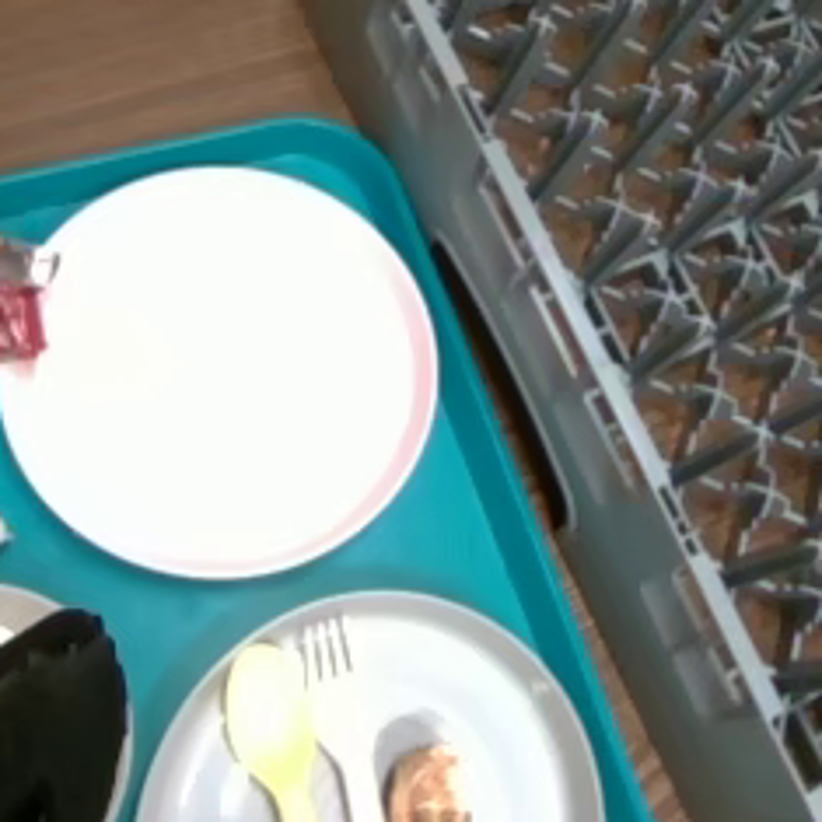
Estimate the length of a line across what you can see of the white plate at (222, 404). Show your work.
True size ≈ 18.3 cm
Edges: (149, 564), (299, 184)
Size in pixels = √((299 - 149)² + (564 - 184)²) = 409 px
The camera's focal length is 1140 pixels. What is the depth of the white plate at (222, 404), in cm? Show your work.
Depth = focal length · true size / size in pixels = 1140 · 18.3 / 409 = 51.0 cm
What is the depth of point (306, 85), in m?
0.587
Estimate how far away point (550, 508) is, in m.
0.535
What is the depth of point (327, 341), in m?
0.529
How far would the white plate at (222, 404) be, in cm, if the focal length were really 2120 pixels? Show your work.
Depth = focal length · true size / size in pixels = 2120 · 18.3 / 409 = 94.9 cm
